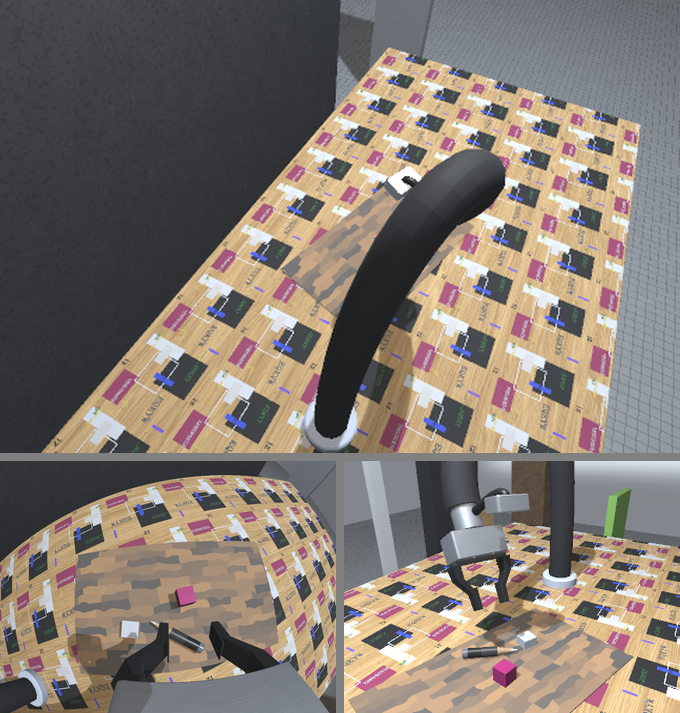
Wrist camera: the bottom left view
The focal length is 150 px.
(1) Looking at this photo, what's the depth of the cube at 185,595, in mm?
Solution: 225
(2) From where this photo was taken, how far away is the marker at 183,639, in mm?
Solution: 217
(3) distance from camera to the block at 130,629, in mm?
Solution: 217
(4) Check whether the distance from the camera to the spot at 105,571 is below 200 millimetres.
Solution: no
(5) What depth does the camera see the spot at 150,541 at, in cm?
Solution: 28.0
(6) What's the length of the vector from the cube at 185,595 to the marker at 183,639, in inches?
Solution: 2.6
